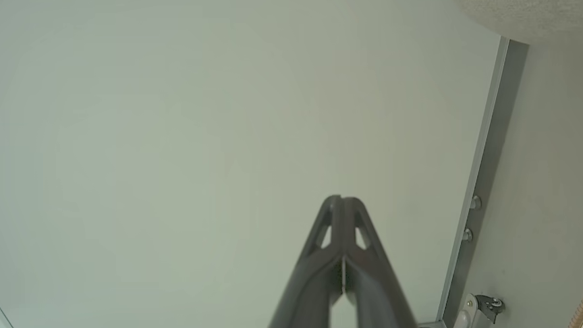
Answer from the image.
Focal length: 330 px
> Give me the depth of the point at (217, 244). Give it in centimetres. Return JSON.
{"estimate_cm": 80.6}
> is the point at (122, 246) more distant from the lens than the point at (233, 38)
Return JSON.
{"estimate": true}
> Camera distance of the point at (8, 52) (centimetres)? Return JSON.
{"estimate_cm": 66.5}
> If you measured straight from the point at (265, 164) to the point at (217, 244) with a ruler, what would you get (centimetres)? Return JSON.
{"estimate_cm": 24.1}
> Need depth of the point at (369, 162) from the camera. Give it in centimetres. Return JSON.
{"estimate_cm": 72.4}
